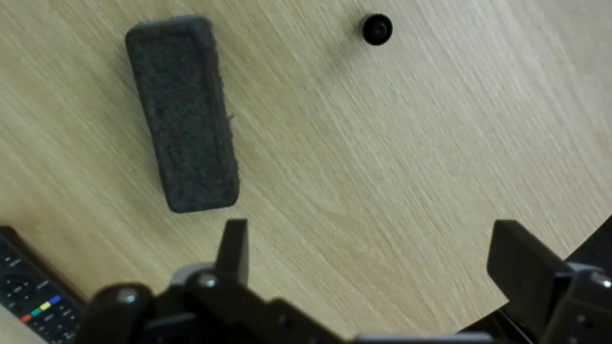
- longest dimension the eraser
Round it.
- around 13 cm
- Does the width of the eraser exceed 3 cm? Answer yes or no.
- yes
- Which is closer to the camera if you compare the remote and the eraser?
- the eraser
